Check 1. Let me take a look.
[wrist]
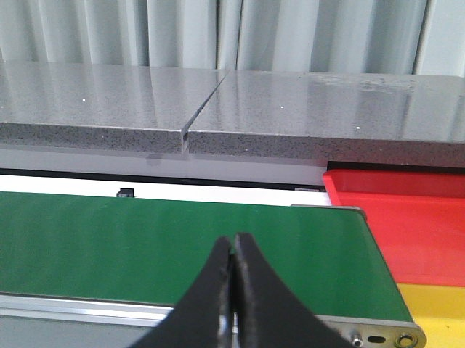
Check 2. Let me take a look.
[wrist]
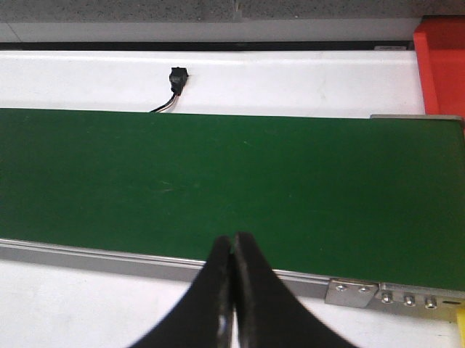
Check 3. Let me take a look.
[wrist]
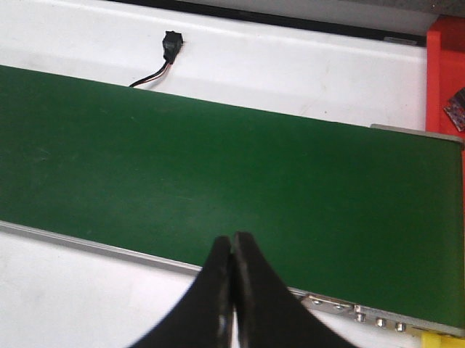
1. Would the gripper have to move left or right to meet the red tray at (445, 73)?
Right.
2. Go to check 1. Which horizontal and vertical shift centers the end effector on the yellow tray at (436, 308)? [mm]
Right 187mm and down 171mm.
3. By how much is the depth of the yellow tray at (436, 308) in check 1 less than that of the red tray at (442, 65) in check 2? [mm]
102mm.
